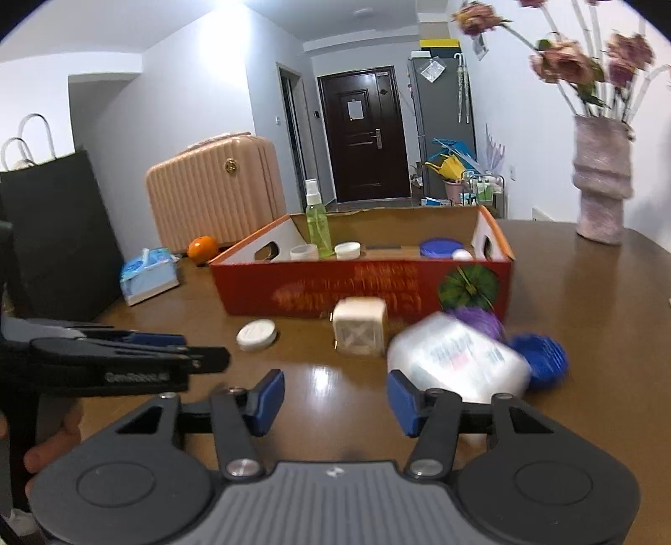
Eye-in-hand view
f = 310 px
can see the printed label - YES
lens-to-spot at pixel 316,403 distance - 9.0 in
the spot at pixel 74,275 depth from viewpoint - 16.2 in
